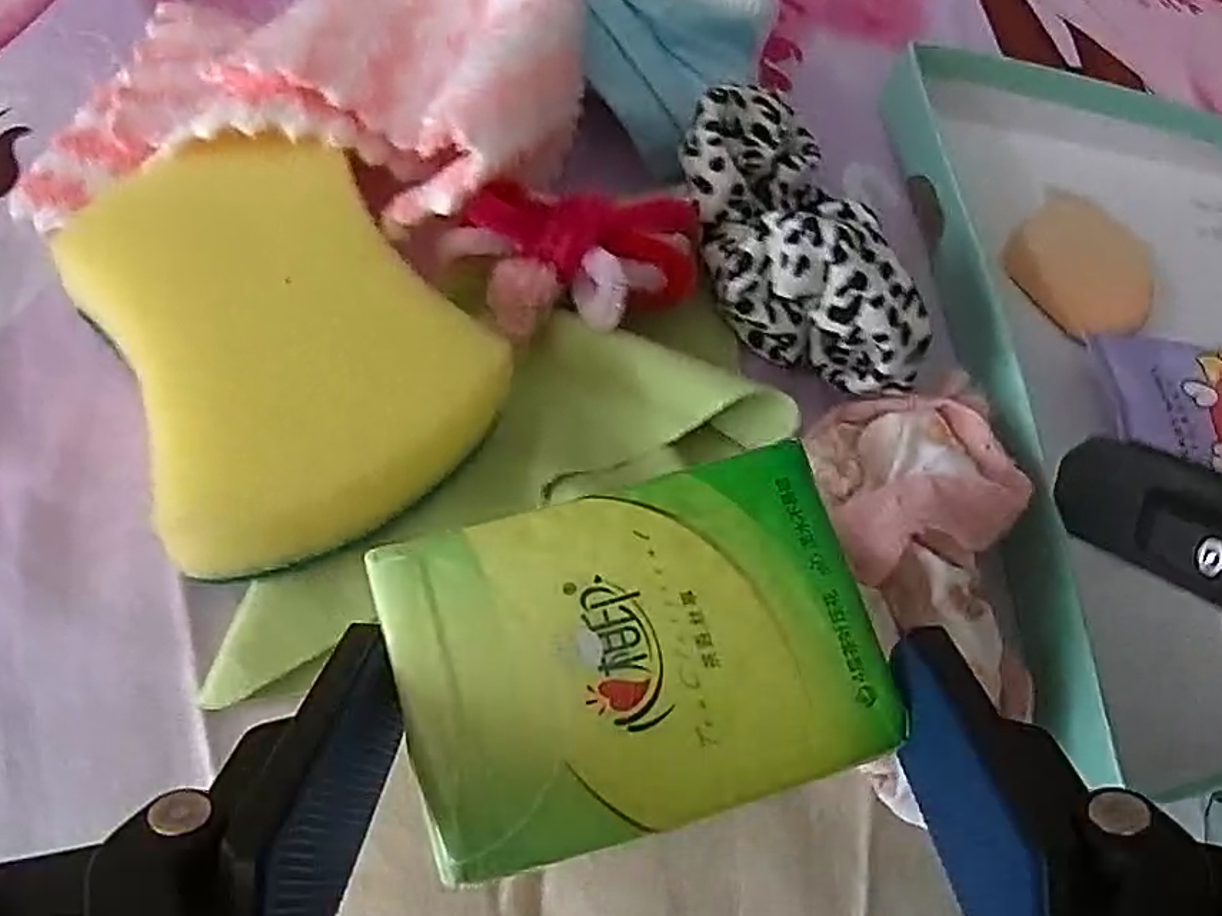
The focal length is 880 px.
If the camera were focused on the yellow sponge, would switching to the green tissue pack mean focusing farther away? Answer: No
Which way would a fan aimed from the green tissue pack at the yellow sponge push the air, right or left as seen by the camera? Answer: Left
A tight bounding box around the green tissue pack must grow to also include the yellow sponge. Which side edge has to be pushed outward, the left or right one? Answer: Left
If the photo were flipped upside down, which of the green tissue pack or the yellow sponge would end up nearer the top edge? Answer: The green tissue pack
